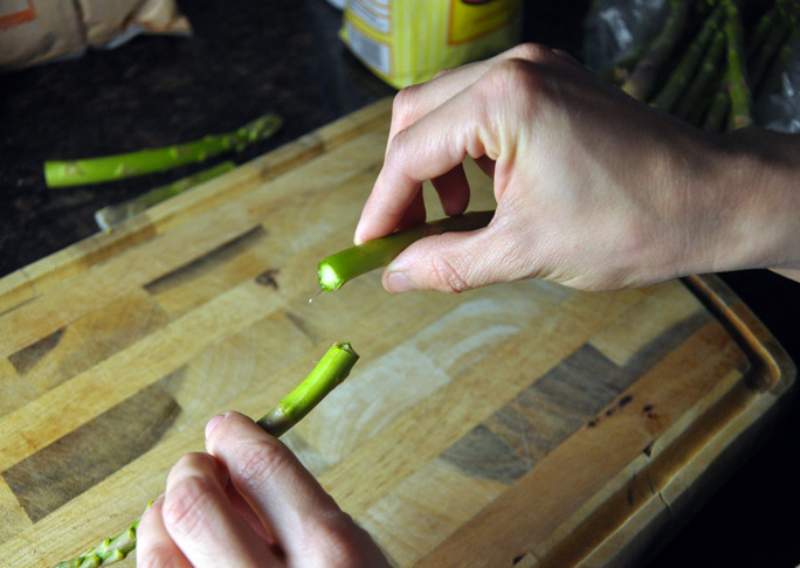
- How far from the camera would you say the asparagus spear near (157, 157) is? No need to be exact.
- 58 cm.
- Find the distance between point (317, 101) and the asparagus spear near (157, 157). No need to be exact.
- 12 cm.
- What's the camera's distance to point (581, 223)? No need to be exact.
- 38 cm.
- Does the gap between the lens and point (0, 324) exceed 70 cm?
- No.
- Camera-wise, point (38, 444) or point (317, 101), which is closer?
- Point (38, 444).
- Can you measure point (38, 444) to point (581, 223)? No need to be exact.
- 25 cm.
